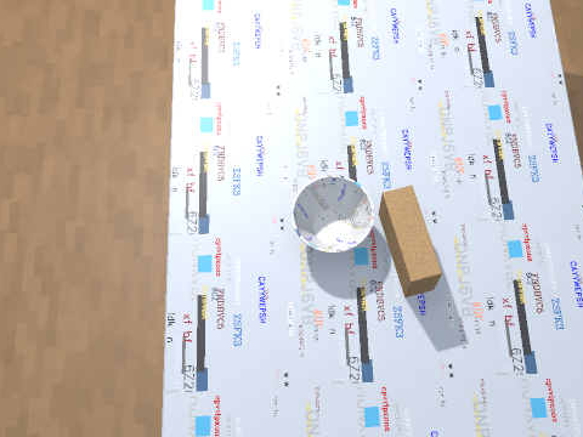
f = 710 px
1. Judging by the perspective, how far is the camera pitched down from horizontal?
Approximately 69 deg.
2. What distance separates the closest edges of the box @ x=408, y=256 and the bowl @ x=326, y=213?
Approximately 0.011 metres.
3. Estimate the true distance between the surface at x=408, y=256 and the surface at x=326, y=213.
Approximately 0.143 metres.
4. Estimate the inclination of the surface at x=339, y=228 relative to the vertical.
Approximately 90 deg.
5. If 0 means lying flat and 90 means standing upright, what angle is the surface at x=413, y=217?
Approximately 0 deg.
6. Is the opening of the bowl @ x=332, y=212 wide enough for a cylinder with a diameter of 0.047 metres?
Yep.
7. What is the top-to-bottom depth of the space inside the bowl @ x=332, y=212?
Approximately 0.049 metres.
